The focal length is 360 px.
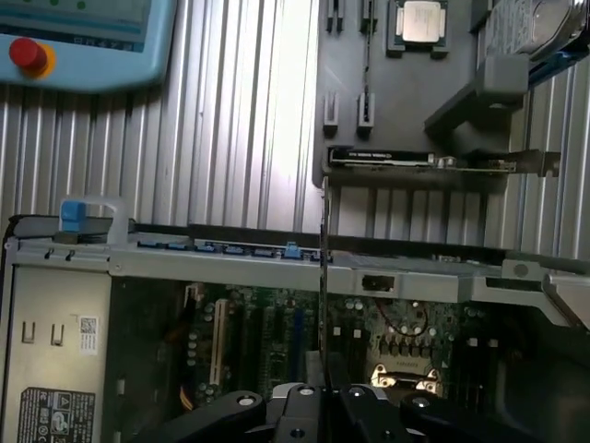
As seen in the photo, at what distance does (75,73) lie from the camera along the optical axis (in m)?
0.37

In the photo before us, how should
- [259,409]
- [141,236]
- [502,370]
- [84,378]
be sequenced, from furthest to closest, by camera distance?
[502,370], [141,236], [84,378], [259,409]

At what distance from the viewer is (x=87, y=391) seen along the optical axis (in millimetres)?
239

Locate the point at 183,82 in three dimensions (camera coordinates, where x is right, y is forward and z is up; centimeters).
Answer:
(-12.3, 40.2, 15.9)

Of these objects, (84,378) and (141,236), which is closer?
(84,378)

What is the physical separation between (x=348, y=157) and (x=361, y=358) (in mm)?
207

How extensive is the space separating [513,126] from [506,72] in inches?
6.77

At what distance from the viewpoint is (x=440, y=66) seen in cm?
38.6

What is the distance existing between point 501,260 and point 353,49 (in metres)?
0.27

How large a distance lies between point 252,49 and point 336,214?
20.6 cm

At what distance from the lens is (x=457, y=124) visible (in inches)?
13.78

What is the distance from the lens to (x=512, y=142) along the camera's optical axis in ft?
1.29

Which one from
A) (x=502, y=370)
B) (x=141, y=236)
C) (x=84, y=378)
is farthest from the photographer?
(x=502, y=370)

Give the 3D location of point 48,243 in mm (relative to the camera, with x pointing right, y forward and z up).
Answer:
(-164, 239, -12)

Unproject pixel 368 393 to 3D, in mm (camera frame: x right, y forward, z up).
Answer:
(22, 108, -50)

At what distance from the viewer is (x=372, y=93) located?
38.9 cm

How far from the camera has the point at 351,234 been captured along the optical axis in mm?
398

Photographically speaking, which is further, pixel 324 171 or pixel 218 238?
pixel 218 238

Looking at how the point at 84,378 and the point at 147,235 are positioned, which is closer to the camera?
the point at 84,378

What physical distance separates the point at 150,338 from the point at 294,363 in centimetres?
15.1

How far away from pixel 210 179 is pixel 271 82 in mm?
126

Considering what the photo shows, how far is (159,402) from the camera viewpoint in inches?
13.35

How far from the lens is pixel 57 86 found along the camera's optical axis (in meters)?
0.37
